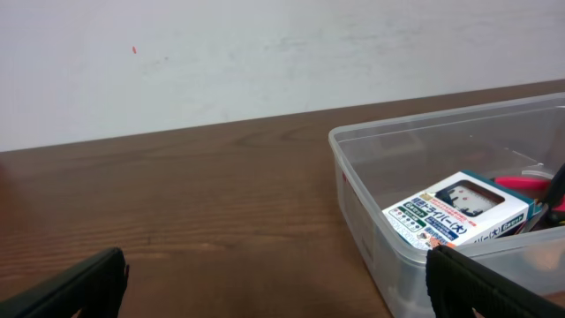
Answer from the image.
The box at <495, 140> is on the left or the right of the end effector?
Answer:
right
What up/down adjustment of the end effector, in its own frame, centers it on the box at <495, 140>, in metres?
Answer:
0.066 down
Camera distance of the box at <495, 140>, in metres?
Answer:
0.366
